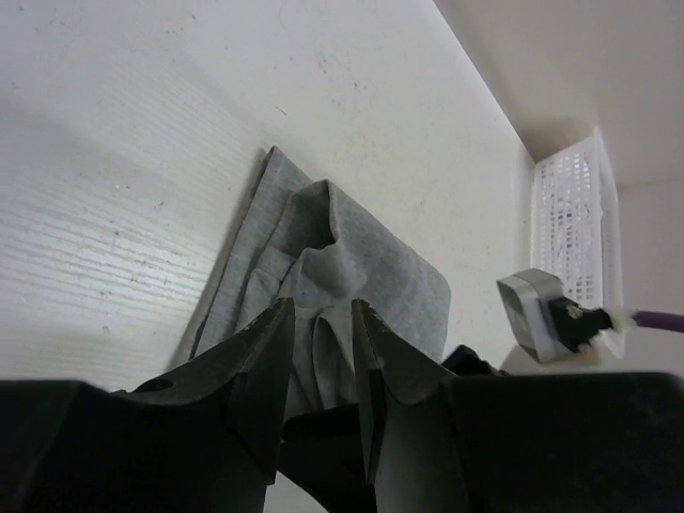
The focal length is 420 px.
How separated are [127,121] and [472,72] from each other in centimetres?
49.2

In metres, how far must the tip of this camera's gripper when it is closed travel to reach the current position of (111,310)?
0.11

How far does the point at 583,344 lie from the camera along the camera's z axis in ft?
0.65

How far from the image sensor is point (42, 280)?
0.18 meters

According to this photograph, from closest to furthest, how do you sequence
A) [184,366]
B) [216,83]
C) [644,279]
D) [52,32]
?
1. [184,366]
2. [52,32]
3. [216,83]
4. [644,279]

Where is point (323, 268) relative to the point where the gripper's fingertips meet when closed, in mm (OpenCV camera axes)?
(-2, -13, 120)

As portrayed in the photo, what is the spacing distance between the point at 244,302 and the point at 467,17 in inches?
19.65

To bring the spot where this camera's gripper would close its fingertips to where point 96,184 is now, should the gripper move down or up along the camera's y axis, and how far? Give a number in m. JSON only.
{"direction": "up", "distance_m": 0.053}

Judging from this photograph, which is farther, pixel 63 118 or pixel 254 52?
pixel 254 52

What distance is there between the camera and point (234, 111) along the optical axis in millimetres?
258

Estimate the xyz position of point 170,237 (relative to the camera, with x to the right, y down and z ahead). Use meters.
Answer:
(-0.087, -0.013, 0.220)

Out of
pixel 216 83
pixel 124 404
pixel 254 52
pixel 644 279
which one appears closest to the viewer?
pixel 124 404

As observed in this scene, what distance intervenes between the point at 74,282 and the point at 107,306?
0.02m

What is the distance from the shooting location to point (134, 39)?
8.40 inches

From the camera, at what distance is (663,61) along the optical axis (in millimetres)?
543

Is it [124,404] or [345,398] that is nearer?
[124,404]

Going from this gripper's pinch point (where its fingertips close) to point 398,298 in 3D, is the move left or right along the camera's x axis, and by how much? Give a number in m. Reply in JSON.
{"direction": "right", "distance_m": 0.055}

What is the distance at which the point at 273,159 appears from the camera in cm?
27.5

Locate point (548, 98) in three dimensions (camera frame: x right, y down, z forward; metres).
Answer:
(0.333, -0.254, 0.641)

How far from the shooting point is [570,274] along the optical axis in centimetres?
62.2

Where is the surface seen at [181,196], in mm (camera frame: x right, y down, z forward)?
(-83, -36, 227)

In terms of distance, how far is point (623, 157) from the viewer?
0.74m

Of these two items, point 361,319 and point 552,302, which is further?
point 552,302

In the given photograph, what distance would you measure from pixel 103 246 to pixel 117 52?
3.87 inches

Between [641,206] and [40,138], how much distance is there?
96.3 centimetres

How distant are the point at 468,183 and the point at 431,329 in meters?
0.23

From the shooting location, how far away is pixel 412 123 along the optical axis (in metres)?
0.42
